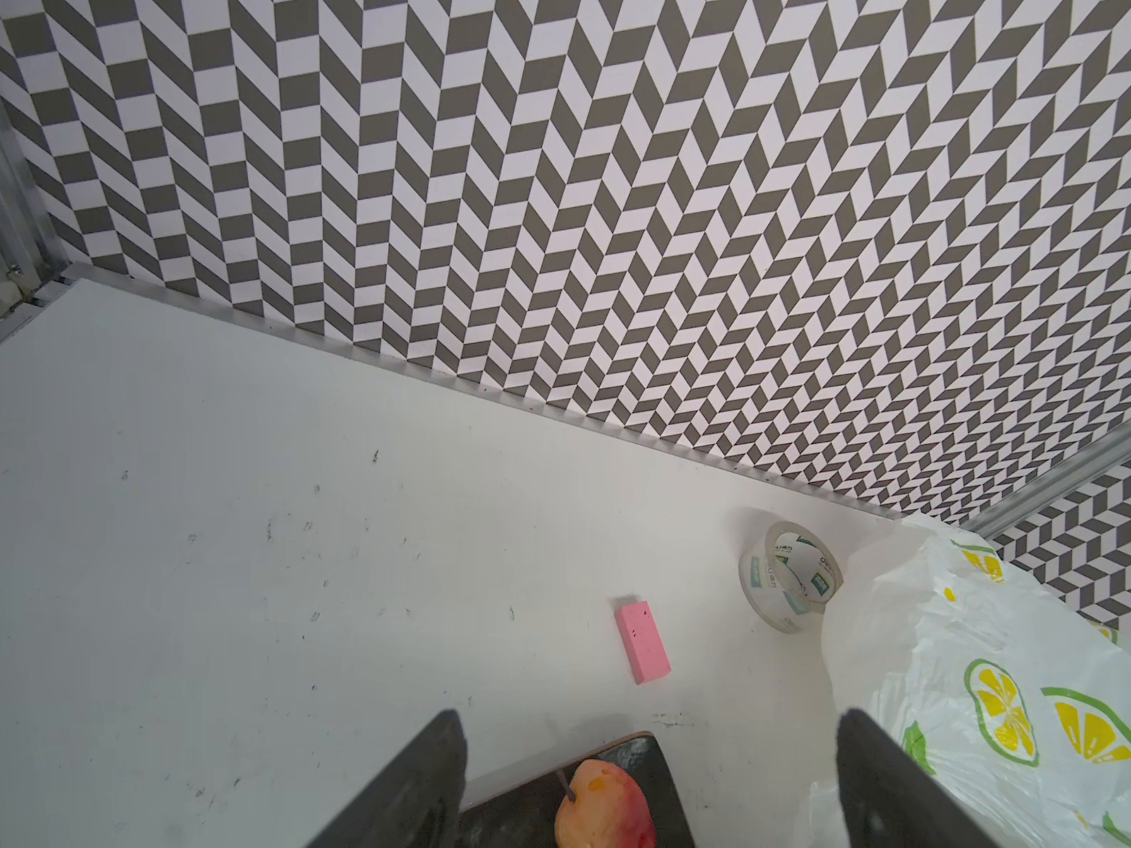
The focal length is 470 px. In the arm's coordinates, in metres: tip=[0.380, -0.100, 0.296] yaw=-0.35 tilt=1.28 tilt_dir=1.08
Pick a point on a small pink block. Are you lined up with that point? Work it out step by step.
Small pink block: pixel (640, 642)
Spot straight below the gripper: below the image
Error right in the image ≈ 0.137 m
Error up in the image ≈ 0.151 m
Image right, in the arm's axes = (cos(yaw), sin(yaw)) = (cos(-0.35), sin(-0.35)) = (0.939, -0.343)
Image up, in the arm's axes = (-sin(yaw), cos(yaw)) = (0.343, 0.939)
Move = error right × image right + error up × image up = 0.137 × (0.939, -0.343) + 0.151 × (0.343, 0.939) = (0.180, 0.095) m
Target = tip + move = (0.380, -0.100) + (0.180, 0.095) = (0.560, -0.005) m
Distance to move = √(0.180² + 0.095²) = 0.204 m
Lined up (within 0.02 m)? 0.204 ≥ 0.02, so no
